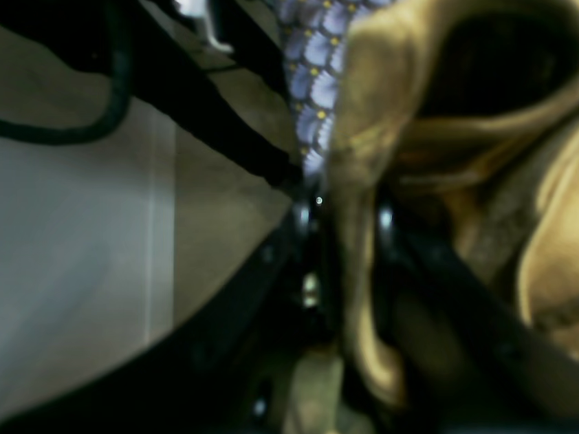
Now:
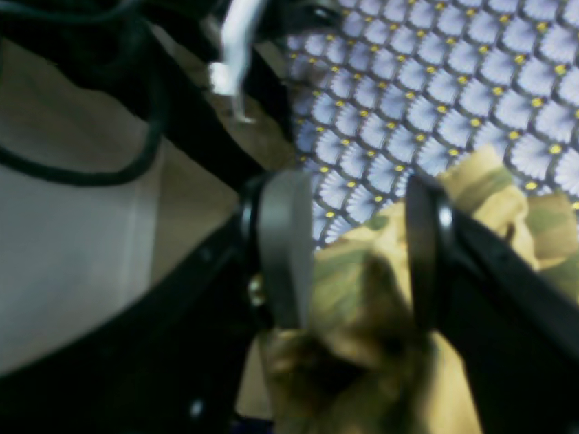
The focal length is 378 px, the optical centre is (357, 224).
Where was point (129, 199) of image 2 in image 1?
[144, 186]
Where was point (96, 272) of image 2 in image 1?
[120, 262]
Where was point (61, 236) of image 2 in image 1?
[82, 229]
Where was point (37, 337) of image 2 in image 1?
[69, 327]
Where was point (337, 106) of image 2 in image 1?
[331, 44]
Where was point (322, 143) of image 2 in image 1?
[318, 86]
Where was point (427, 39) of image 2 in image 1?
out of view
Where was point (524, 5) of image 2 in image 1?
out of view
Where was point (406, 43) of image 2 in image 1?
out of view
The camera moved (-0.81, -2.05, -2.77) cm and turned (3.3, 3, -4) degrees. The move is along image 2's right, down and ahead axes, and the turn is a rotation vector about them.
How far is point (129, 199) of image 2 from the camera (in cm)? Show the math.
Same point in image 1: (144, 186)
Lens distortion: small
Without the rotation = (144, 186) rotated by (-3.3, -3, 4) degrees = (121, 191)
Shift in x = 121 - 129 = -8 px, too small to triangulate
Depth: about 138.3 cm
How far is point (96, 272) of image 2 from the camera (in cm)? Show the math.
Same point in image 1: (120, 262)
Lens distortion: small
Without the rotation = (120, 262) rotated by (-3.3, -3, 4) degrees = (87, 268)
Shift in x = 87 - 96 = -9 px, too small to triangulate
Depth: about 122.1 cm
